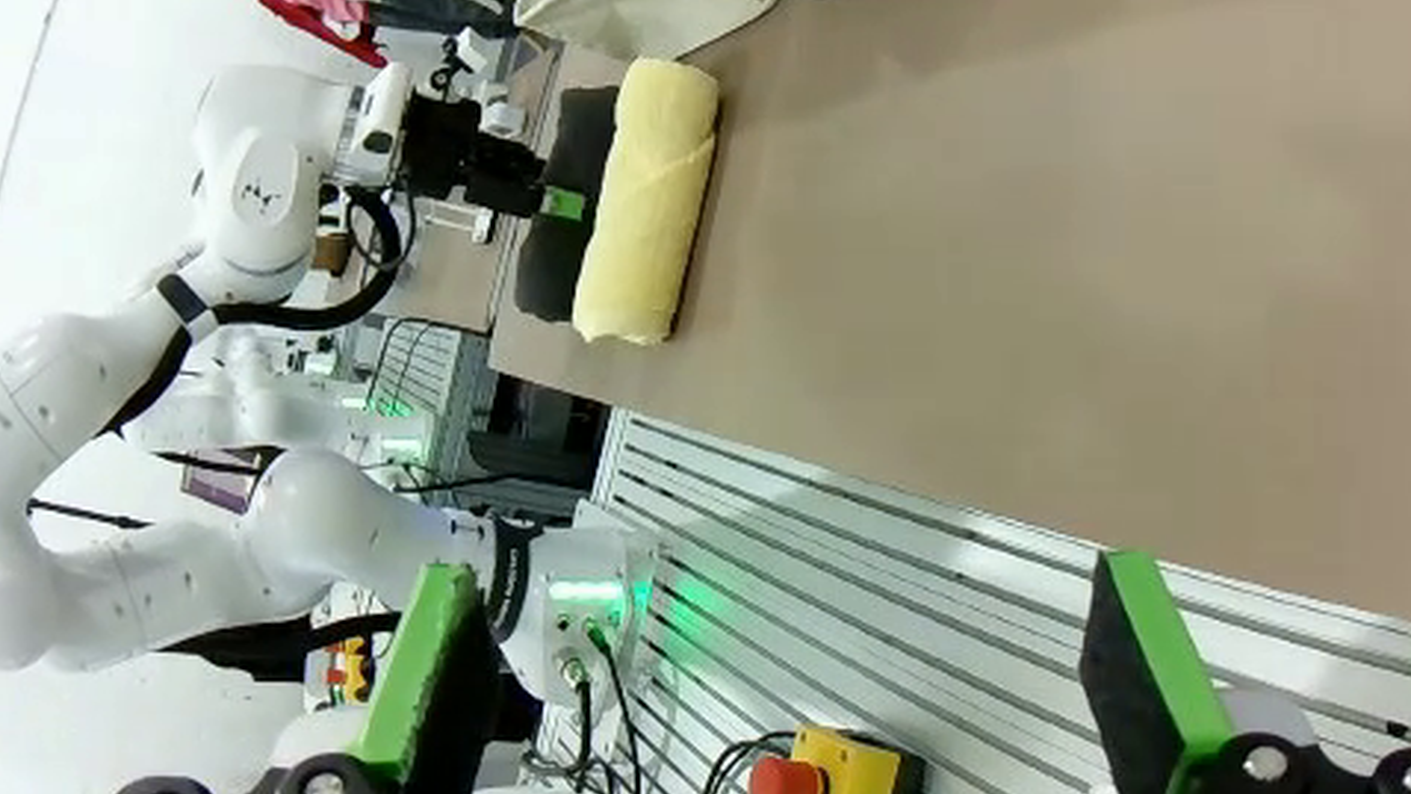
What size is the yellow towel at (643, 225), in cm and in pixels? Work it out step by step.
Actual size ≈ 21.0 cm
Edge pixels: (619, 336), (679, 65)
Size in the image = √((679 - 619)² + (336 - 65)²) = 278 px
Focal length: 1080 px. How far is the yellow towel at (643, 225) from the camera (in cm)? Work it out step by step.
Depth = focal length × actual size / size in the image = 1080 × 21.0 / 278 = 81.6 cm
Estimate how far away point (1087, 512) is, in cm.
42.7
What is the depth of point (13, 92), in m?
3.688
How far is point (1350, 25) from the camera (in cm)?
36.3
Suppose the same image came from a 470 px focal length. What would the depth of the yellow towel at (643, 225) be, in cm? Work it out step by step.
Depth = focal length × actual size / size in the image = 470 × 21.0 / 278 = 35.5 cm
